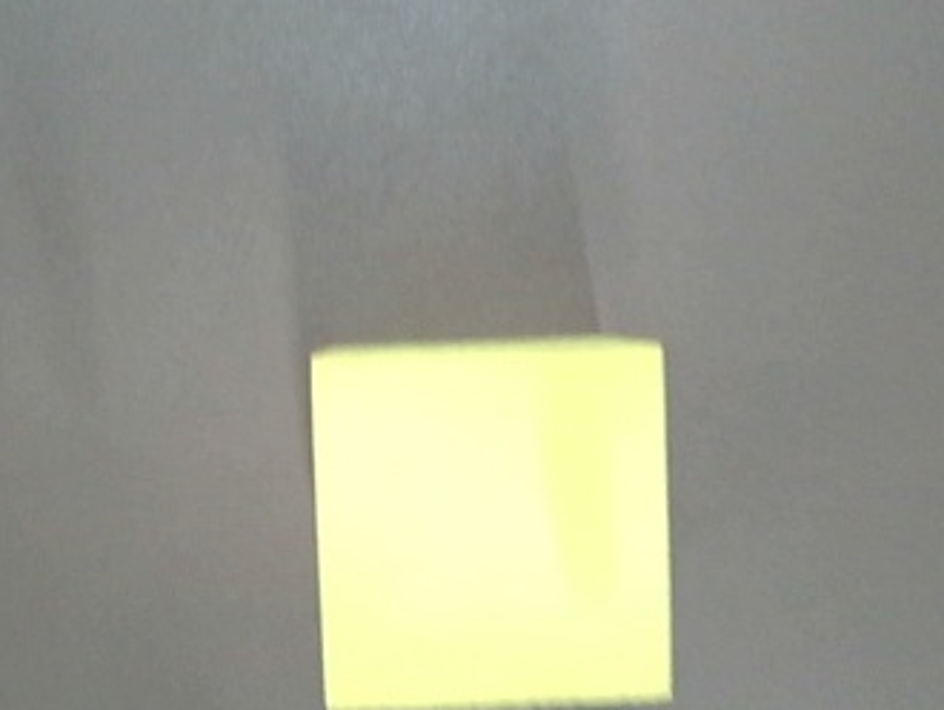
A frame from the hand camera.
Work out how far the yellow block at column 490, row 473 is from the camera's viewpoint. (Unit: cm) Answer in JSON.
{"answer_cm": 19.5}
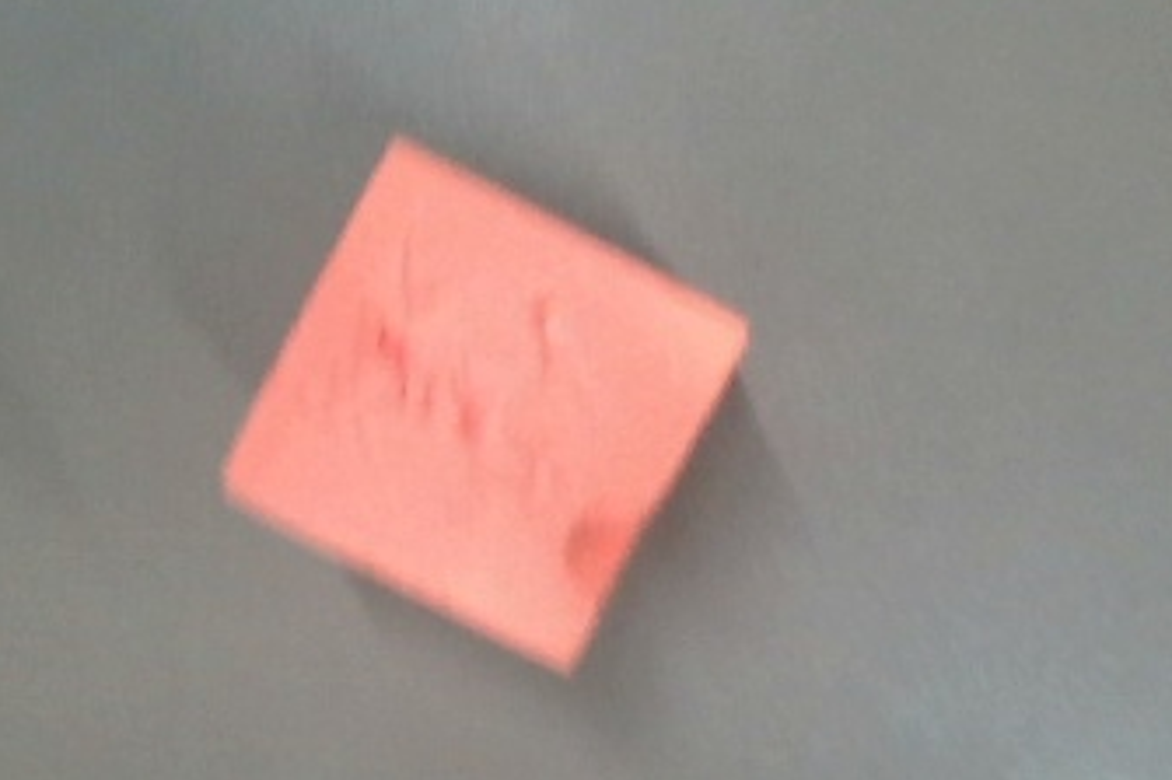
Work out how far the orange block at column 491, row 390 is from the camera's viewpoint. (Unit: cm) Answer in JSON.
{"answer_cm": 20.7}
